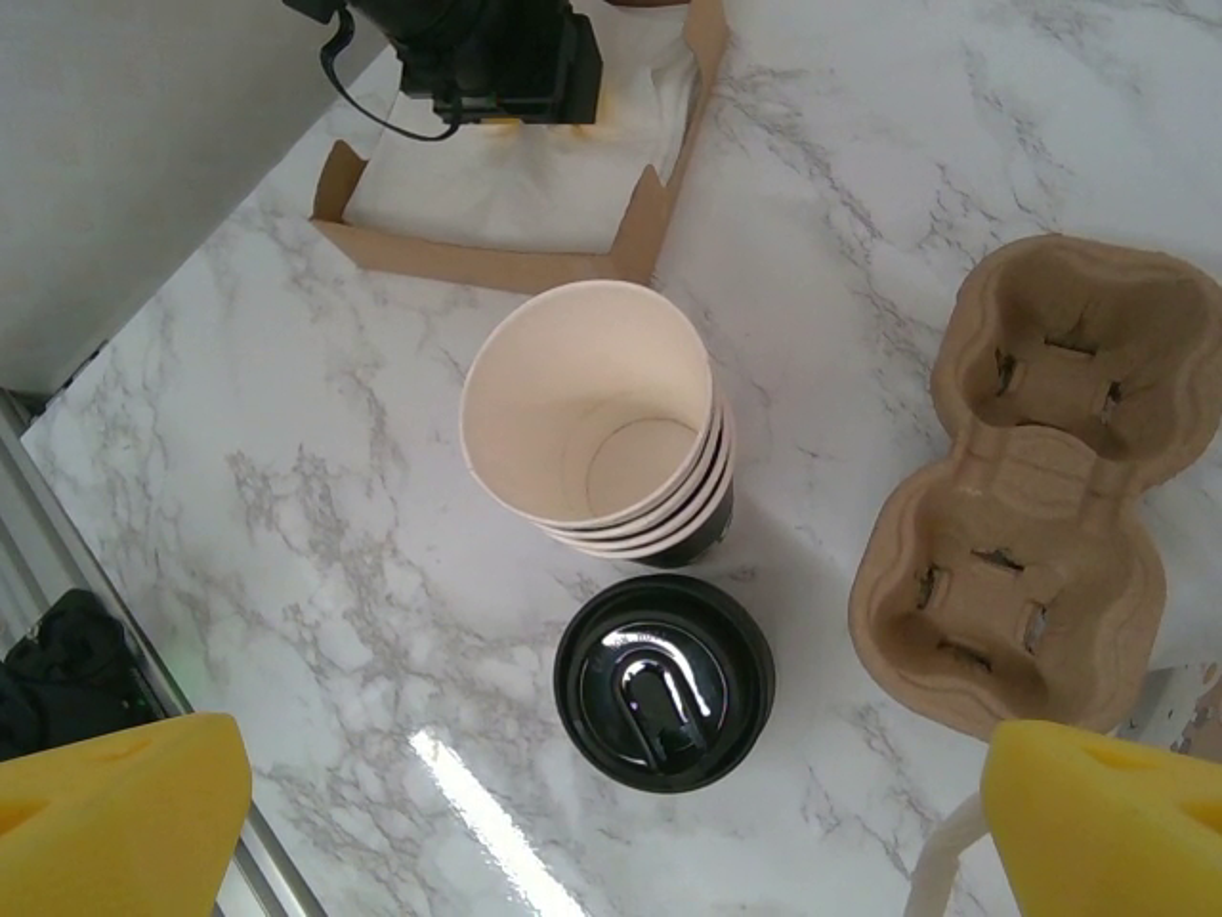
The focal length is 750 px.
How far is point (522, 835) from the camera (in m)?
0.37
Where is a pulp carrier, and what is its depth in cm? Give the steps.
Location: (1041, 507)
Opposite edges: (968, 734), (1112, 245)
Span in the image = √((1112 - 968)² + (734 - 245)²) = 510 px
Physical span ≈ 21.4 cm
Distance from the camera = focal length · physical span / span in the image = 750 · 21.4 / 510 = 31.5 cm
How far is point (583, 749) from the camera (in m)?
0.31
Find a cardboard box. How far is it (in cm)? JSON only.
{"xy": [487, 256], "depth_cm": 41.2}
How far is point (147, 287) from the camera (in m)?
0.60
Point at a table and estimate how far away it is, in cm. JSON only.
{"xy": [287, 516], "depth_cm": 46.3}
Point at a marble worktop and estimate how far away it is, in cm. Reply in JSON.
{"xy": [841, 230], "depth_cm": 41.8}
